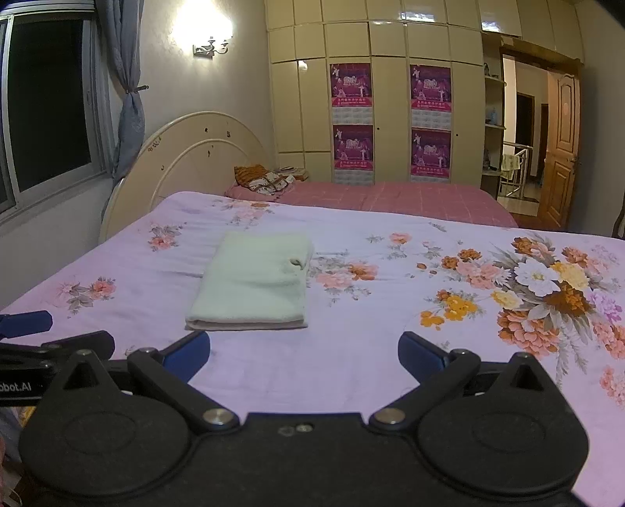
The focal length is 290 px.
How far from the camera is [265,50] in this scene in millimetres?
2125

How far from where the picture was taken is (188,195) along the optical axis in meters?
0.876

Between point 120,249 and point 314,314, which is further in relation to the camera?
point 120,249

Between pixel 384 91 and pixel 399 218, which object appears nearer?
pixel 399 218

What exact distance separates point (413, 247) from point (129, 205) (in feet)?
3.984

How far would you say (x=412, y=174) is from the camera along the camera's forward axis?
2.472m

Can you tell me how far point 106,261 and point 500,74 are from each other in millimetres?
3384

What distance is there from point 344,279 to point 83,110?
1356 mm

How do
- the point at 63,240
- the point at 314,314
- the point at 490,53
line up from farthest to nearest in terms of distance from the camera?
the point at 490,53, the point at 63,240, the point at 314,314

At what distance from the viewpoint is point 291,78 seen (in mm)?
2294

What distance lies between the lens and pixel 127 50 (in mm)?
833

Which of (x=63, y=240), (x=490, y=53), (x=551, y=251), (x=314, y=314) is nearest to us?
(x=314, y=314)

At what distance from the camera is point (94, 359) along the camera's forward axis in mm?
70

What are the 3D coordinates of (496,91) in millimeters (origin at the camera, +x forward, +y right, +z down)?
(2051, 1844, -1734)

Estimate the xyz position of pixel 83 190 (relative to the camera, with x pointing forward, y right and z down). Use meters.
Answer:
(0.981, -0.995, -0.343)

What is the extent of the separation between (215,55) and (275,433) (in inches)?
86.86

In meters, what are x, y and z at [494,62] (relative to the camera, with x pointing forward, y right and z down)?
(1.912, 1.835, -2.038)

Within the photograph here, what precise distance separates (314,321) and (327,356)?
0.232ft

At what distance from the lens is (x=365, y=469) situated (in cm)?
4.2

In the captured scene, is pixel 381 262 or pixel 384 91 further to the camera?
pixel 384 91

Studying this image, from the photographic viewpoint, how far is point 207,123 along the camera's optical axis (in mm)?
1599

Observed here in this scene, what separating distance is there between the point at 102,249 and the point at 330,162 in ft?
7.656

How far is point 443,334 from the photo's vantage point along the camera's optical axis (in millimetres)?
373
